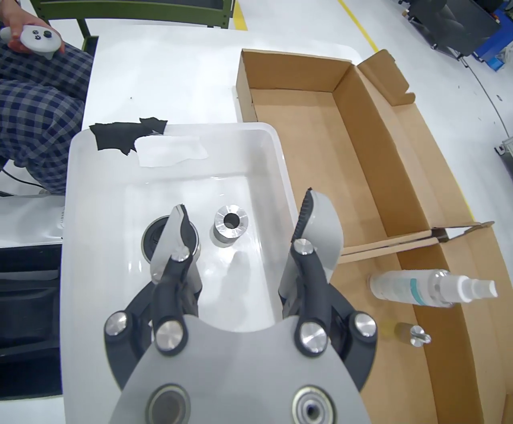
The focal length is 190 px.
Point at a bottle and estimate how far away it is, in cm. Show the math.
Location: (426, 287)
Endpoints: (432, 306), (434, 269)
Span in the image = √((434 - 432)² + (306 - 269)²) = 37 px
Real span ≈ 3.9 cm
Depth = focal length × real span / span in the image = 190 × 3.9 / 37 = 20.0 cm
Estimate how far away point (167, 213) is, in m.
0.257
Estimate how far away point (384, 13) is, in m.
2.257
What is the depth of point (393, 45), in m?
1.947
